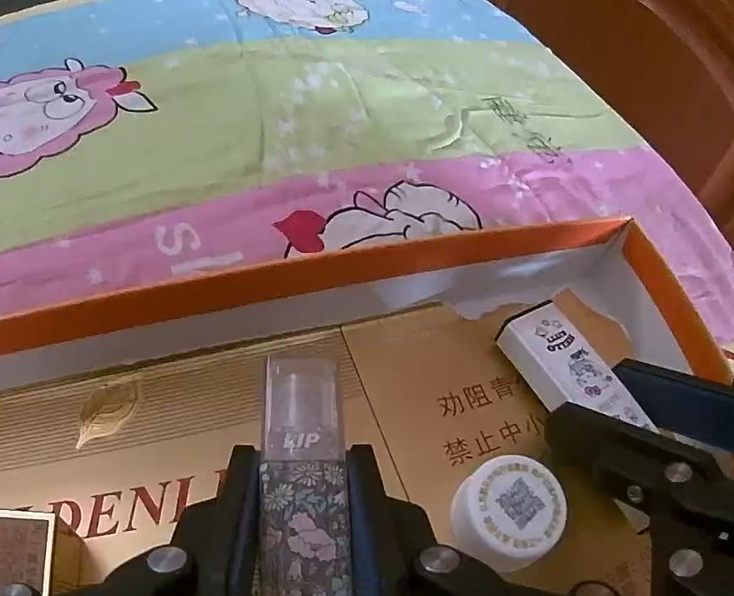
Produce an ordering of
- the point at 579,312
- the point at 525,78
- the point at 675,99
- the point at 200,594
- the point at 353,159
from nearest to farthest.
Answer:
the point at 200,594 → the point at 579,312 → the point at 353,159 → the point at 525,78 → the point at 675,99

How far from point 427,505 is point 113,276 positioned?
0.399 feet

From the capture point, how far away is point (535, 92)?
0.297m

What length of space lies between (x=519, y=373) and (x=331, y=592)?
9.5 centimetres

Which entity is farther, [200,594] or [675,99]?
[675,99]

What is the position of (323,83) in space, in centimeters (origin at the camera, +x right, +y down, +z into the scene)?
(-2.0, -11.1, 24.7)

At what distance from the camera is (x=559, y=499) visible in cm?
12.2

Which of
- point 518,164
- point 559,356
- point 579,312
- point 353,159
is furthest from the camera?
point 518,164

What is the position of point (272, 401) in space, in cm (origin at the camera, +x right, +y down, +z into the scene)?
(-2.2, 2.5, 11.9)

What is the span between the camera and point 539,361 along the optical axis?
0.150 m

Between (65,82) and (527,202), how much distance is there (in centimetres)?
24.3

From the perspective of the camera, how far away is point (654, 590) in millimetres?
74

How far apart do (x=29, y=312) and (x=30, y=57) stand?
0.237m

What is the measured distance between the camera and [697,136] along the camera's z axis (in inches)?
18.52

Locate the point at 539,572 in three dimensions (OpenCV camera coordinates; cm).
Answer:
(4.9, 7.3, 12.0)

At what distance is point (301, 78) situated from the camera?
0.246 metres

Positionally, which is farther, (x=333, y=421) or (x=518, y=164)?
(x=518, y=164)

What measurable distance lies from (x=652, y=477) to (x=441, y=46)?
29.4 cm

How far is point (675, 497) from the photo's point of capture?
0.089 meters

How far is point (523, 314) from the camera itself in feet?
0.529

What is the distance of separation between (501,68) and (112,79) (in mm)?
238

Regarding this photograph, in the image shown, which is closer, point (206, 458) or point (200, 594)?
point (200, 594)

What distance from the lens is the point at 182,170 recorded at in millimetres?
192
